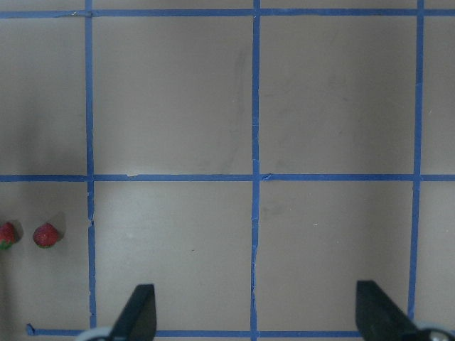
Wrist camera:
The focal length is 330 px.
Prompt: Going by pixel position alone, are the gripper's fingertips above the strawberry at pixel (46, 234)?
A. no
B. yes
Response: A

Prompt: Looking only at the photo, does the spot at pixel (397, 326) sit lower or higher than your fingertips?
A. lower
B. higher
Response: A

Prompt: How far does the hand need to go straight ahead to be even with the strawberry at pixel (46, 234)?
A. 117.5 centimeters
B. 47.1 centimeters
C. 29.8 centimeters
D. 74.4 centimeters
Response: C

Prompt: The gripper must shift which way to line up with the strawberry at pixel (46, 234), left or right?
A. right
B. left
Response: B

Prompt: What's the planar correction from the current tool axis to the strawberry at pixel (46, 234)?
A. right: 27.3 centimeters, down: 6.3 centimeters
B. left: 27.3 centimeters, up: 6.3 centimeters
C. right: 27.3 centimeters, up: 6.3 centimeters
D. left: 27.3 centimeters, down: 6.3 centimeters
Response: D

